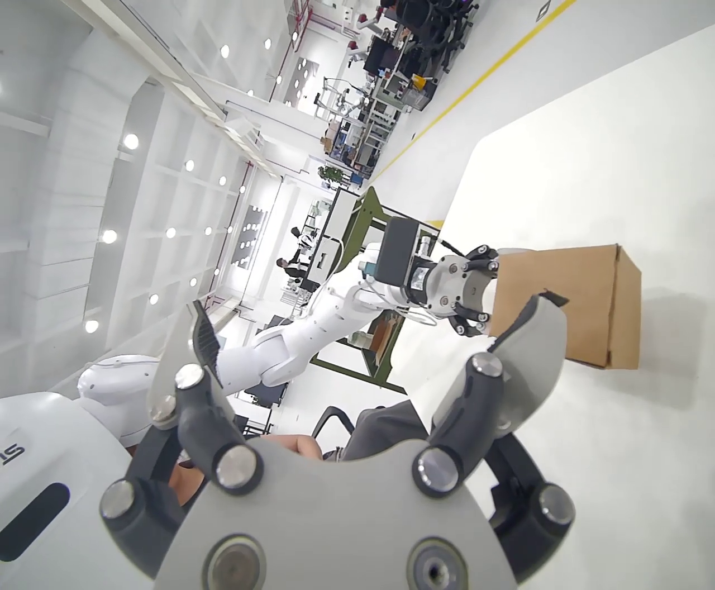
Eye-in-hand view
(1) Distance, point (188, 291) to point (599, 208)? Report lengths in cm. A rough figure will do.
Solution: Approximately 697cm
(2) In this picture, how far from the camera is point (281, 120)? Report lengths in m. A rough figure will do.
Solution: Approximately 5.31m
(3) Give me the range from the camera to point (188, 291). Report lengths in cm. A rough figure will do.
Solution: Approximately 609cm
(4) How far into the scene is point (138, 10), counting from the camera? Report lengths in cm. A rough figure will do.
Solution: Approximately 307cm
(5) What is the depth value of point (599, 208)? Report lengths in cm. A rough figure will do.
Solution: Approximately 28cm
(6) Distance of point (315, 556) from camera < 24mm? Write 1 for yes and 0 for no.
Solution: 0
